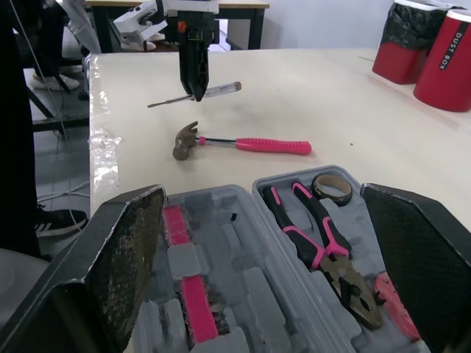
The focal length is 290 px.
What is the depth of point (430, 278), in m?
0.066
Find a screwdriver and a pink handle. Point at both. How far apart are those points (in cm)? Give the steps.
Screwdriver: pixel (221, 90), depth ~ 46.2 cm
Pink handle: pixel (257, 145), depth ~ 37.3 cm
Gap in the image plane ~ 11.1 cm
Depth gap = 46.2 - 37.3 = 8.9 cm
Total distance = sqrt(gap in the image plane**2 + depth gap**2) = sqrt(11.1**2 + 8.9**2) = 14.2 cm
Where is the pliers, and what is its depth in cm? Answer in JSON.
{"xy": [355, 296], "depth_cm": 21.3}
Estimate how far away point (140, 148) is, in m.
0.370
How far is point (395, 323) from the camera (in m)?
0.209
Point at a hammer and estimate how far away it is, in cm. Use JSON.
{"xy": [187, 140], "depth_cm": 36.1}
